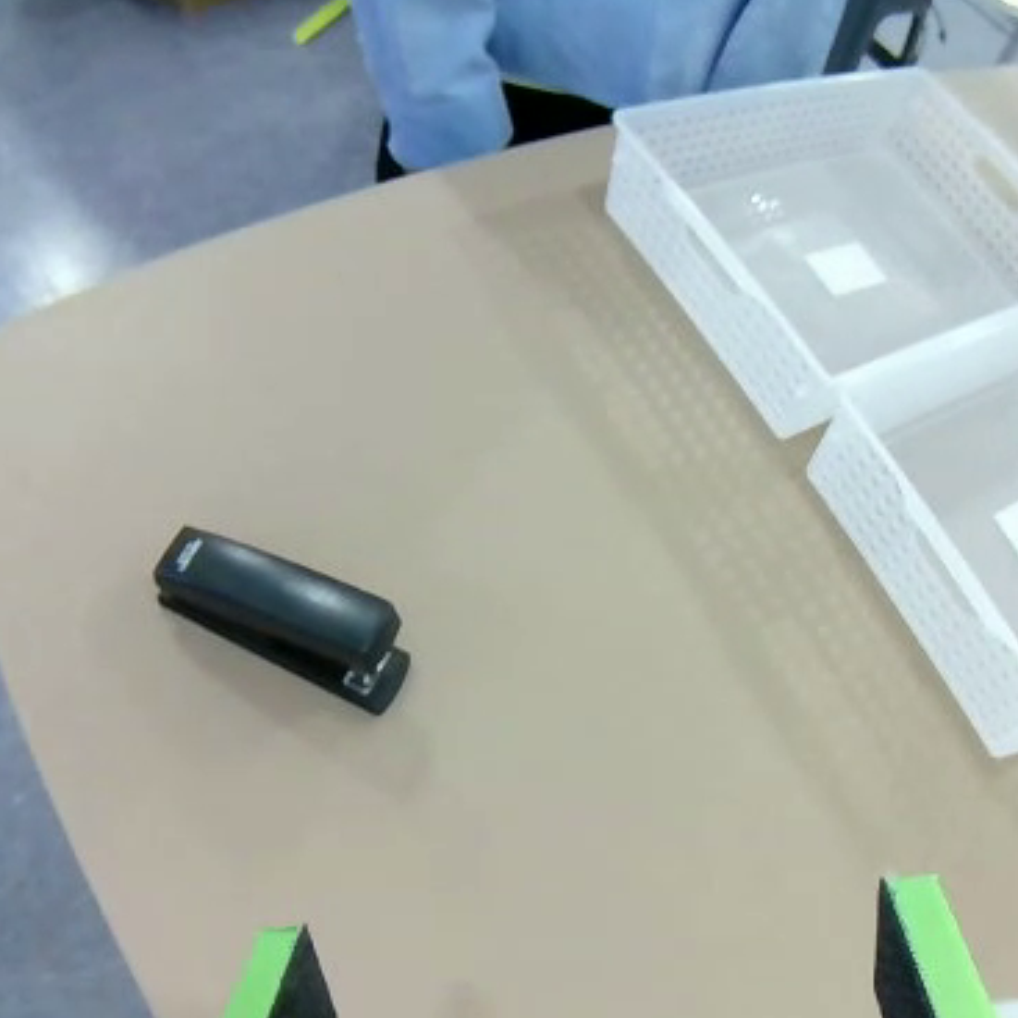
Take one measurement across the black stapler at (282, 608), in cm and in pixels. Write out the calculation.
Actual span ≈ 12.0 cm
Edges: (167, 551), (405, 670)
Apparent span = √((405 - 167)² + (670 - 551)²) = 266 px
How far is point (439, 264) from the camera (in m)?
0.56
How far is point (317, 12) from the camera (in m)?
1.94
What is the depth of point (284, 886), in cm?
42.1
